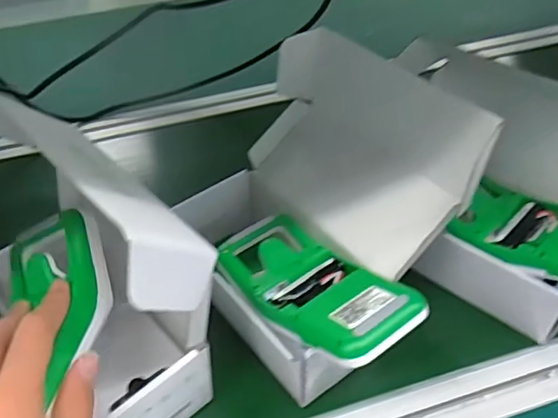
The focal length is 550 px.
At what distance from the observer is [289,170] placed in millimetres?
494

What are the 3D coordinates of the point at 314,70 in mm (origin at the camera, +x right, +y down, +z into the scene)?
(31, -124, 491)

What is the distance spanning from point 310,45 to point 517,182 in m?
0.214

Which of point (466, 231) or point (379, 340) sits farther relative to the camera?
point (466, 231)

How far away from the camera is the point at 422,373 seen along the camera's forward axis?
0.544 meters

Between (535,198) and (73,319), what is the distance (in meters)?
0.373

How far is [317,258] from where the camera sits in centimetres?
43.3

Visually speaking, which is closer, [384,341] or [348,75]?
[384,341]

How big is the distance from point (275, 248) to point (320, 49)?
0.179 metres

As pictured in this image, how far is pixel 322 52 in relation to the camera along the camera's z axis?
1.563 ft

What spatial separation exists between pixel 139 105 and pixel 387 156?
0.404 m

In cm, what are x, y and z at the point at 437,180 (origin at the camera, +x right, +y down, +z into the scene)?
(11.8, -2.1, 40.9)

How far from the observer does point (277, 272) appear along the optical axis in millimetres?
432

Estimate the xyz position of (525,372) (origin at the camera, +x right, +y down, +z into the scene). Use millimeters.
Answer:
(201, 133, 448)

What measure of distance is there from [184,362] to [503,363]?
26.1 centimetres

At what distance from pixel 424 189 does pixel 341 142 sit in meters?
0.084

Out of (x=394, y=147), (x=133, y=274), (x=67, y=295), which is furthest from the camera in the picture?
(x=394, y=147)

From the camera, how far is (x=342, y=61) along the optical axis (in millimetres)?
457

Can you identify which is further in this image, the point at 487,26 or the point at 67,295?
the point at 487,26

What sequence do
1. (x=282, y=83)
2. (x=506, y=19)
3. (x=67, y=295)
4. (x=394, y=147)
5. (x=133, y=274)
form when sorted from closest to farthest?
1. (x=133, y=274)
2. (x=67, y=295)
3. (x=394, y=147)
4. (x=282, y=83)
5. (x=506, y=19)

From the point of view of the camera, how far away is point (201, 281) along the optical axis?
319mm

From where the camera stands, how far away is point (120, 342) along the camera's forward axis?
1.423 feet

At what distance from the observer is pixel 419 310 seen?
0.352 meters
